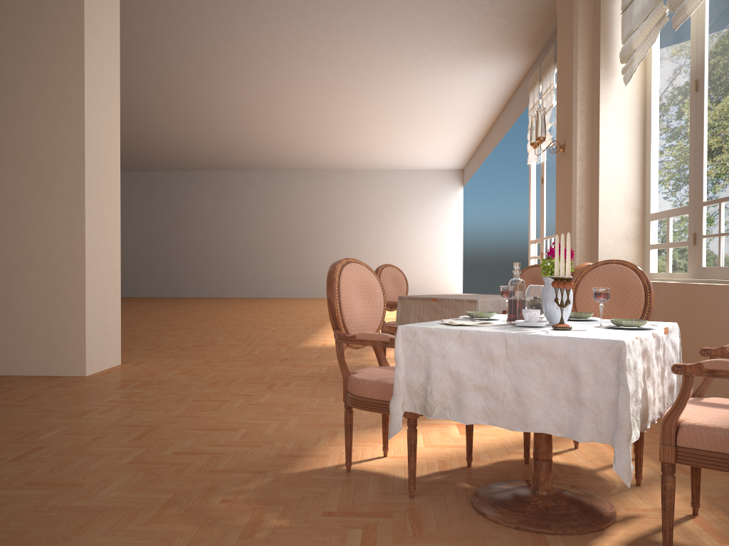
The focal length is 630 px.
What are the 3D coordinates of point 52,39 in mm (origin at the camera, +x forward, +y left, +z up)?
(5131, 2537, 1963)

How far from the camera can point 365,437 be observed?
10.8 ft

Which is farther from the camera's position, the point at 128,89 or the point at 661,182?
the point at 128,89

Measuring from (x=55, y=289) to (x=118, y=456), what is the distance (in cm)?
270

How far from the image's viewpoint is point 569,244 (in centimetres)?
201

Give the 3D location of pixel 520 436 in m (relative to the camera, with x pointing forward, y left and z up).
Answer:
(3.33, -0.82, -0.82)

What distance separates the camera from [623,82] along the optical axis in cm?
496

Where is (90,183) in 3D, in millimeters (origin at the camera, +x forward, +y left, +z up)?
(5217, 2268, 808)

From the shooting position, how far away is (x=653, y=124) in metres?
4.80

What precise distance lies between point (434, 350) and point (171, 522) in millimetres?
1084

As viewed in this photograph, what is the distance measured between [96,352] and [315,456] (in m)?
3.15

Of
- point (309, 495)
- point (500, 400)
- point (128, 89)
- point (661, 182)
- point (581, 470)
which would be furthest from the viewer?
point (128, 89)

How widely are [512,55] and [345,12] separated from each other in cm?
280

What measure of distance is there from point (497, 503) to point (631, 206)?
3.42 metres

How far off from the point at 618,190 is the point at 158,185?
17.4 m

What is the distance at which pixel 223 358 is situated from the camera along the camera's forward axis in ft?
20.4

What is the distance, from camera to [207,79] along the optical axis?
10341 mm

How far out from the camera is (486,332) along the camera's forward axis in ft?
6.70

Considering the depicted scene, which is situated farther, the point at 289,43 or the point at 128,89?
the point at 128,89

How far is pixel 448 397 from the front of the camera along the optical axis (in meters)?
2.12

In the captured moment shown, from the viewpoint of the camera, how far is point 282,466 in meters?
2.80

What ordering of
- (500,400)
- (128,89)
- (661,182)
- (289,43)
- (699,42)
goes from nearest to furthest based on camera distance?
1. (500,400)
2. (699,42)
3. (661,182)
4. (289,43)
5. (128,89)

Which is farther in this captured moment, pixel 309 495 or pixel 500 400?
pixel 309 495
